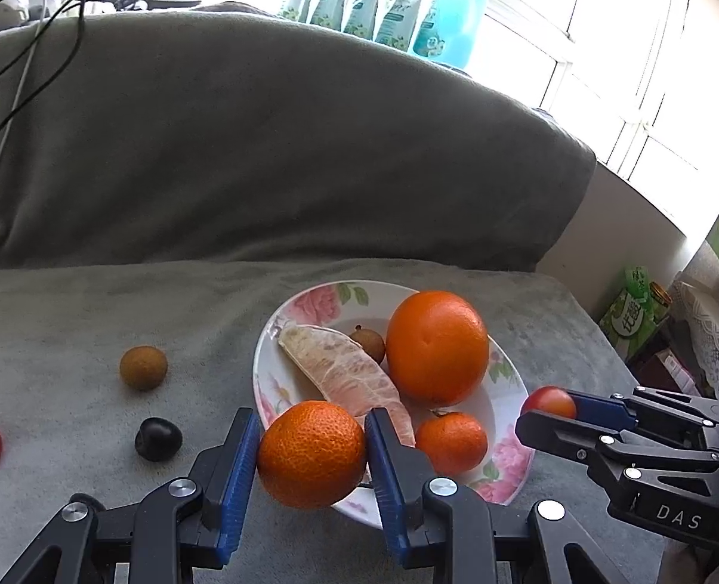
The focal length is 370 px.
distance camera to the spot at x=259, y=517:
14.5 cm
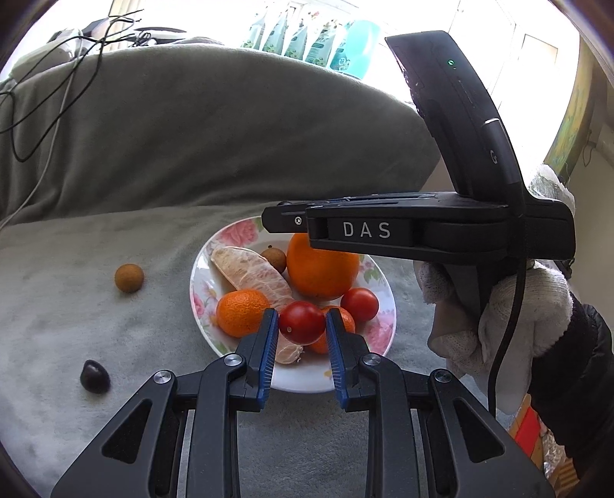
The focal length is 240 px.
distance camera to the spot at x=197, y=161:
25.7 cm
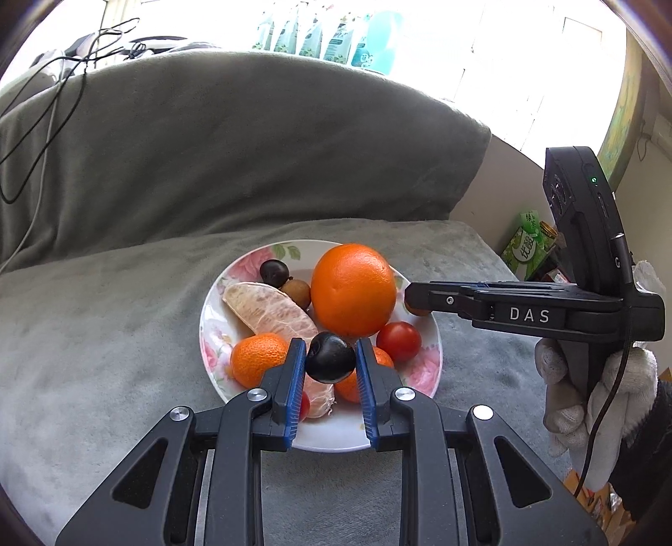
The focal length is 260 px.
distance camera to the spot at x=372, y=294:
17.2 cm
